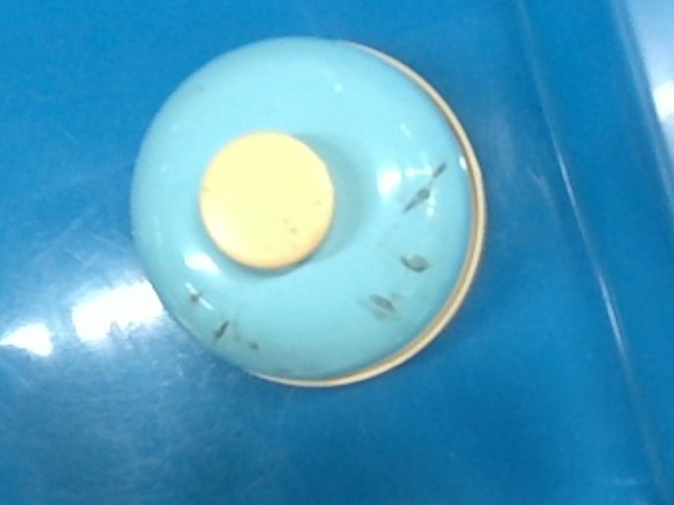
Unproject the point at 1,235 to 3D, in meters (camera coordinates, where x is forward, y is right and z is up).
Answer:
(0.176, -0.070, 0.003)

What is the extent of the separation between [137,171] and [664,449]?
0.110m

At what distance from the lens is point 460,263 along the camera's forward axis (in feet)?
0.427

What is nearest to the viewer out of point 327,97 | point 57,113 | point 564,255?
point 327,97

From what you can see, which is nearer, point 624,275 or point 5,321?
point 624,275

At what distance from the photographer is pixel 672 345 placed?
13.1 cm

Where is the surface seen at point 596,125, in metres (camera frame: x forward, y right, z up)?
(0.138, 0.047, 0.023)

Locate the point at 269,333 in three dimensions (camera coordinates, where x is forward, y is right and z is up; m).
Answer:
(0.126, -0.010, -0.013)

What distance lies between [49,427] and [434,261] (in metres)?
0.097

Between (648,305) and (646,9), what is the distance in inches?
1.99

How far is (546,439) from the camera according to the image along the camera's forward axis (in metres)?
0.152

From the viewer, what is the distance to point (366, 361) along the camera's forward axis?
0.131 meters

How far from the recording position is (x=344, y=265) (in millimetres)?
121

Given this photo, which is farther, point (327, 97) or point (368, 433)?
point (368, 433)

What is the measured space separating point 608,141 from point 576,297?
33 mm

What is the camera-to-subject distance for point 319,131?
4.87 inches

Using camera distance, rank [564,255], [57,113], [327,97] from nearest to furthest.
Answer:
[327,97], [564,255], [57,113]

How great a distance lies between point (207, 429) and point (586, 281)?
8.5 cm

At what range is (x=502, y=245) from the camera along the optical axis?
15.4 cm

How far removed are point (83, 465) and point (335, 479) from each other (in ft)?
0.180

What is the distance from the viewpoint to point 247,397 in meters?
0.164

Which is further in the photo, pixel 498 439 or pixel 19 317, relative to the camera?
pixel 19 317

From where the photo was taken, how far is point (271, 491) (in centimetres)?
16.3
